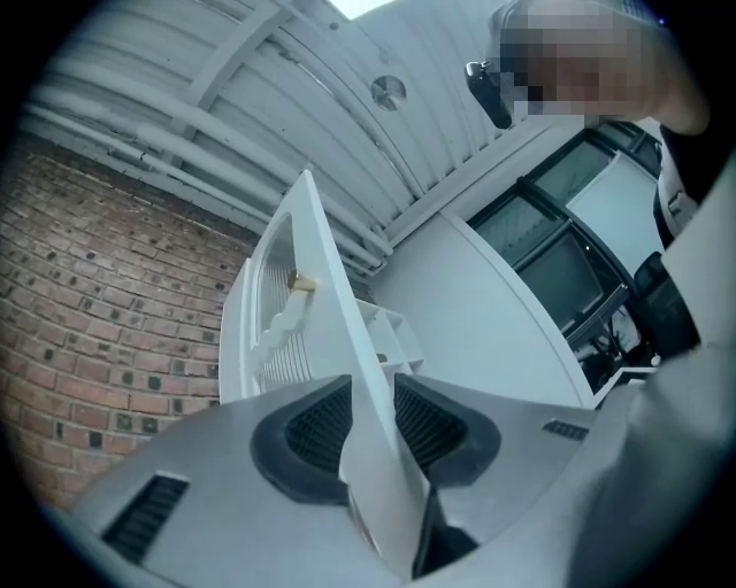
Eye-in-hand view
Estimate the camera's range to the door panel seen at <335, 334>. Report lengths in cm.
Depth: 12.4 centimetres.
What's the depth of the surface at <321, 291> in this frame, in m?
Its depth is about 0.138 metres.
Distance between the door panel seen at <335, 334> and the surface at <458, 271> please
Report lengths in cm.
My estimate is 143.5 centimetres.
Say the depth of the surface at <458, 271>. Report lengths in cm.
Maybe 133.5 centimetres.
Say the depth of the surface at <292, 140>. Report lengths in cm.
I'd say 87.3 centimetres.
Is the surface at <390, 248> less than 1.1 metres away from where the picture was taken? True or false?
false
